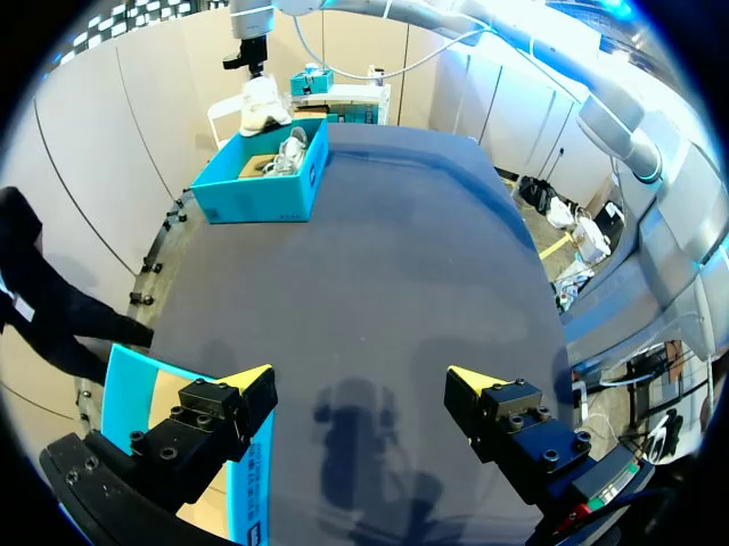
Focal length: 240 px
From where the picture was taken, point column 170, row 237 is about 158 centimeters away.
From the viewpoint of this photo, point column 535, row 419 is 6 centimeters away.
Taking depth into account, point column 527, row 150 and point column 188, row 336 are 283 centimeters apart.
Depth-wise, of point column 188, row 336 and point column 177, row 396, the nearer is point column 177, row 396.
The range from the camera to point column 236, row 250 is 53 centimeters.
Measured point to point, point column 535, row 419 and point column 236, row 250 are 61 centimeters apart.
